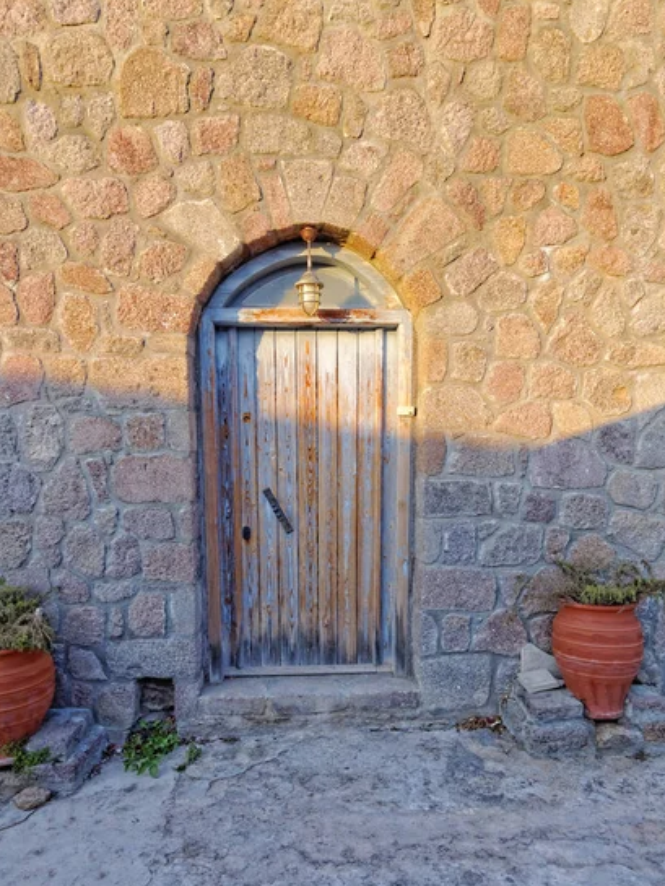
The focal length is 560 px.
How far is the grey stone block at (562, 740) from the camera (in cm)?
243.2
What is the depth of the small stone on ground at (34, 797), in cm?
218.9
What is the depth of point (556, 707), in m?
2.47
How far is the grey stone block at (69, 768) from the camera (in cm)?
227.1
